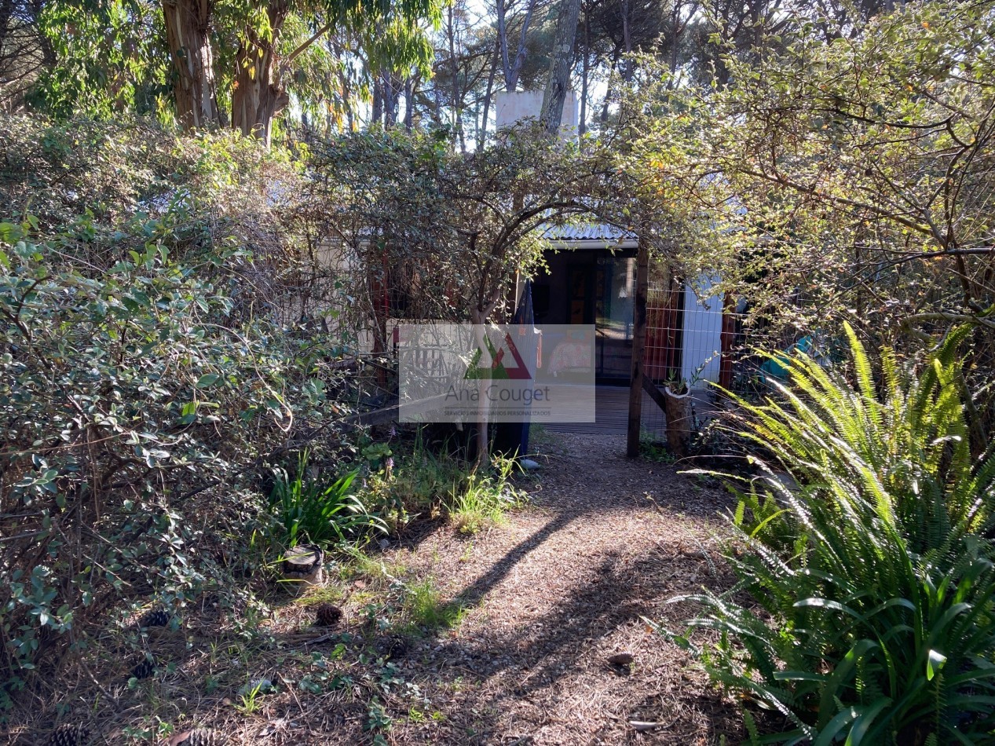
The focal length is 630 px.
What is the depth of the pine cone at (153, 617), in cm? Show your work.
Edges: (140, 619), (170, 618)
Physical size ~ 14.3 cm
Apparent size = sqrt((170 - 140)**2 + (619 - 618)**2) = 30 px
Depth = focal length * physical size / apparent size = 630 * 14.3 / 30 = 300.3 cm
